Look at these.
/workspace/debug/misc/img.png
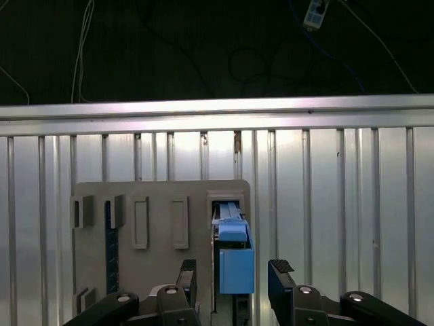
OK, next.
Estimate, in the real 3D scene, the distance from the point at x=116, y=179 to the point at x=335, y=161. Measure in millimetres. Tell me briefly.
They're about 258 millimetres apart.
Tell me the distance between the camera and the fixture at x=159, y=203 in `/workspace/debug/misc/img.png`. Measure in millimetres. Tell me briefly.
Its depth is about 309 millimetres.
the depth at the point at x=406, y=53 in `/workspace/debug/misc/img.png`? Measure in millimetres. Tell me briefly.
It's roughly 1094 millimetres from the lens.
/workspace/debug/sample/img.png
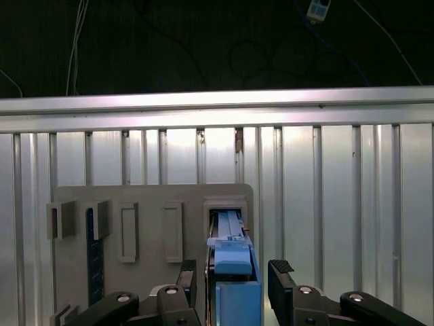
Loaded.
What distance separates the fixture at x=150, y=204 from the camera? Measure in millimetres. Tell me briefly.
The depth is 271 millimetres.
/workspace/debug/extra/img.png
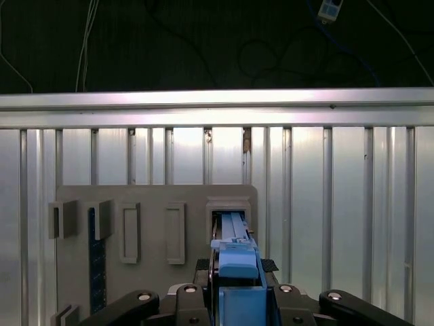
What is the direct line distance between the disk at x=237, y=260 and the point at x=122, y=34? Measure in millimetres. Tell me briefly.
About 1215 millimetres apart.
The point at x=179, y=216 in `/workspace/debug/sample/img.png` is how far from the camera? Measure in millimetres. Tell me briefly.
The camera is 263 millimetres from the point at x=179, y=216 in `/workspace/debug/sample/img.png`.
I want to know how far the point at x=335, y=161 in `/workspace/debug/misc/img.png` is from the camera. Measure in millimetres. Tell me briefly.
The camera is 312 millimetres from the point at x=335, y=161 in `/workspace/debug/misc/img.png`.
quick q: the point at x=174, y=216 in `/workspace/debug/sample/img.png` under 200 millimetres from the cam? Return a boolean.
False
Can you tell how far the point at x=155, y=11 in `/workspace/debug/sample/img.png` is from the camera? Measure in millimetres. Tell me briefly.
About 1092 millimetres.
